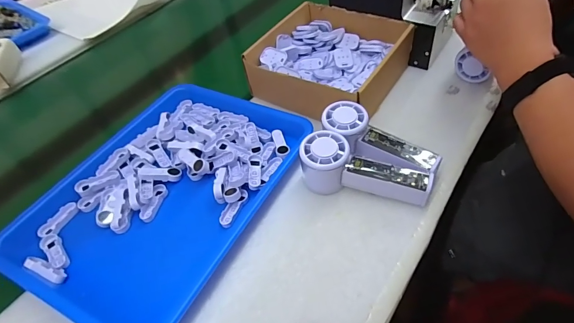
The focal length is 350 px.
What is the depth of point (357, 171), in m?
0.387
